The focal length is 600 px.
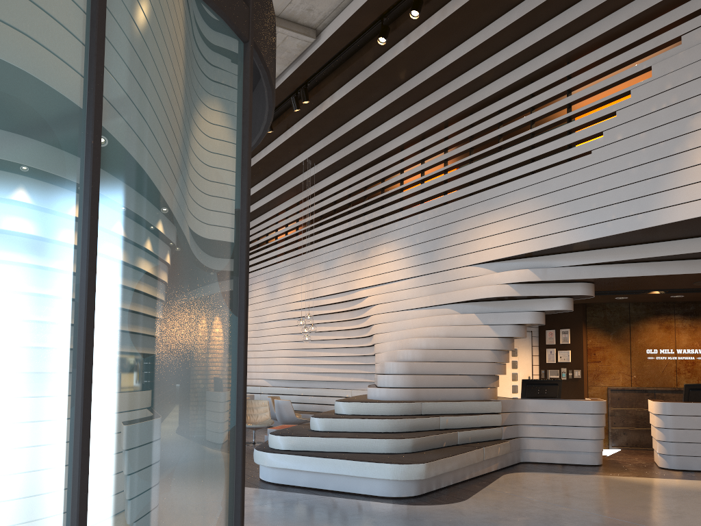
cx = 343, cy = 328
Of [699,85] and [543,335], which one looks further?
[543,335]

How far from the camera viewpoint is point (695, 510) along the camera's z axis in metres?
5.75

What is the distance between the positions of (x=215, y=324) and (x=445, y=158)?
27.8 ft

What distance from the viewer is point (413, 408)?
777 cm

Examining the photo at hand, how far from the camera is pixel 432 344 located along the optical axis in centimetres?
874

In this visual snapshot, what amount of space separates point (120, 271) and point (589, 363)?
34.0 ft

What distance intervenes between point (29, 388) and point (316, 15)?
324 inches

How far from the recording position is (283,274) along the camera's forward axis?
14604 mm

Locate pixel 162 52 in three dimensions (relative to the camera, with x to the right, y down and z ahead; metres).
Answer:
(-0.49, -0.74, 1.63)

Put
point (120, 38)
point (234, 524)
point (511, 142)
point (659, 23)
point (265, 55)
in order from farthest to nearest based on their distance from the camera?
point (511, 142), point (659, 23), point (265, 55), point (234, 524), point (120, 38)

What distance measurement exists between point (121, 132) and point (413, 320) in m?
8.49

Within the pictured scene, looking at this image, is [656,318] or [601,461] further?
[656,318]

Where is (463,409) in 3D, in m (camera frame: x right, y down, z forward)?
(1.61, 1.08, 8.10)

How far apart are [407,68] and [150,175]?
8.23 m

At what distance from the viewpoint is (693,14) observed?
6.31 m

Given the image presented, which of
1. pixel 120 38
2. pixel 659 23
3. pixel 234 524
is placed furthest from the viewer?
pixel 659 23

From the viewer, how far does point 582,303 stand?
419 inches

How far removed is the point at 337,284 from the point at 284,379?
3.23m

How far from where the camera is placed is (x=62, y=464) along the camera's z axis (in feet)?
4.43

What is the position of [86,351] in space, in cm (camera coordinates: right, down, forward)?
(-59, 5, 138)

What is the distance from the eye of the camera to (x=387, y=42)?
8.56 m

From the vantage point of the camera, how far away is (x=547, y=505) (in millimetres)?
5932

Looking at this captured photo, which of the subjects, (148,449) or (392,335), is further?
(392,335)
